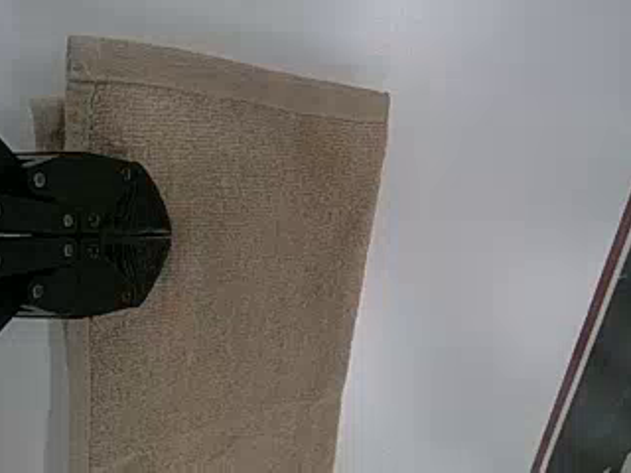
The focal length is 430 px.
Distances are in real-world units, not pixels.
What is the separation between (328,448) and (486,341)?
0.19m

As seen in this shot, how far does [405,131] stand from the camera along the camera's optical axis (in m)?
0.26

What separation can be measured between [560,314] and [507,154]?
0.24 meters

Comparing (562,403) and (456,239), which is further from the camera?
(562,403)

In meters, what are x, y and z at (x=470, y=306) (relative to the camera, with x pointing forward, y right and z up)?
(0.366, 0.132, -0.060)

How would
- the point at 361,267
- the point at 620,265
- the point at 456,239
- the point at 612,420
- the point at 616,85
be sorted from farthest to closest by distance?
the point at 612,420
the point at 620,265
the point at 616,85
the point at 456,239
the point at 361,267

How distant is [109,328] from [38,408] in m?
0.05

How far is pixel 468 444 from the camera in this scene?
1.486ft

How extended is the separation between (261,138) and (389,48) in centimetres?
9.5

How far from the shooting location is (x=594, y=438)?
11.334 feet

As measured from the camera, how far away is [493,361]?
16.62 inches

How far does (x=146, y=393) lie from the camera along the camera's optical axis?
0.697 ft

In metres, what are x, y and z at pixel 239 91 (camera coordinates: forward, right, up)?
(0.190, -0.034, 0.065)

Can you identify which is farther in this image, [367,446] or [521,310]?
[521,310]

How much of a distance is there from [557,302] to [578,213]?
10.1 centimetres

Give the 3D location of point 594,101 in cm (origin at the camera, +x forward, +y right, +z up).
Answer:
(36.6, 24.0, 11.6)

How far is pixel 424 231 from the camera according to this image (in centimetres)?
30.4

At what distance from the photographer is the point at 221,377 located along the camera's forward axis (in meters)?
0.24

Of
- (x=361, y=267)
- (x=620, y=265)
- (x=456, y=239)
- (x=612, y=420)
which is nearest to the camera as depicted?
(x=361, y=267)

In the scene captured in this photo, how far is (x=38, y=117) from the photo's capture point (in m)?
0.16

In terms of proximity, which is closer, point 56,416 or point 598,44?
point 56,416

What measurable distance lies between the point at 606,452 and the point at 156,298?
4.79m

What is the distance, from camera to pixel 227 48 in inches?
7.52
